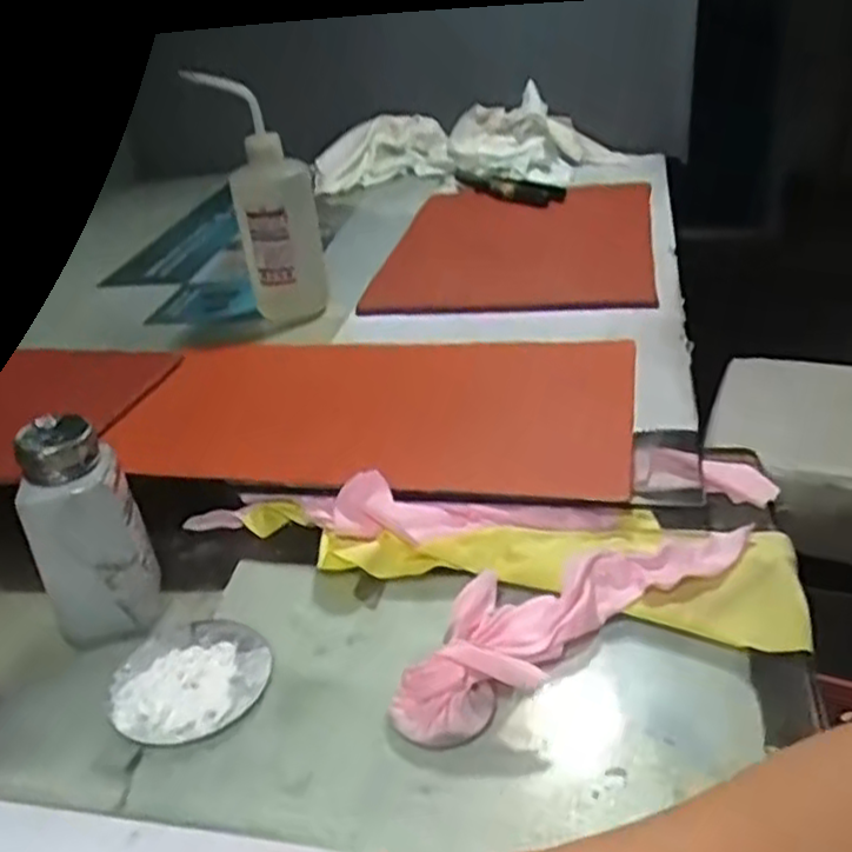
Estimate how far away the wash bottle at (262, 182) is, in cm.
77.4
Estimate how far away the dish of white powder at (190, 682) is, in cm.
44.9
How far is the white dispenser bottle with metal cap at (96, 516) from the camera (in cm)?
46.4
